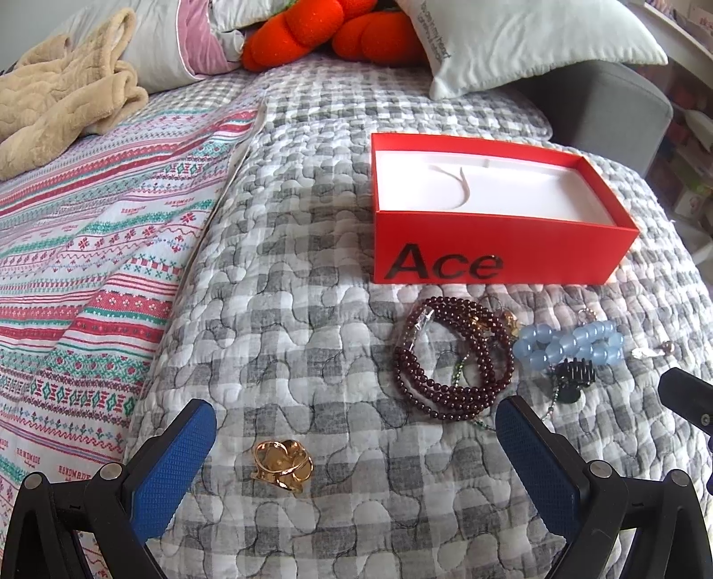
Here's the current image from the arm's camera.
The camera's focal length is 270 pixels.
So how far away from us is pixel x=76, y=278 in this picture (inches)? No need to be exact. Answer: 11 in or so.
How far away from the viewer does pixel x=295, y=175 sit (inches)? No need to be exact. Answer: Pixel x=295, y=175 sits about 11 in away.
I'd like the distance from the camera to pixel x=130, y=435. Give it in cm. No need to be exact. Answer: About 17 cm.
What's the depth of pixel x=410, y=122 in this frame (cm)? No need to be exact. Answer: The camera is 35 cm from pixel x=410, y=122.
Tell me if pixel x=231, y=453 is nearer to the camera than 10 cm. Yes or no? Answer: no
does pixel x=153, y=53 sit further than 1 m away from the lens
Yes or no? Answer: no
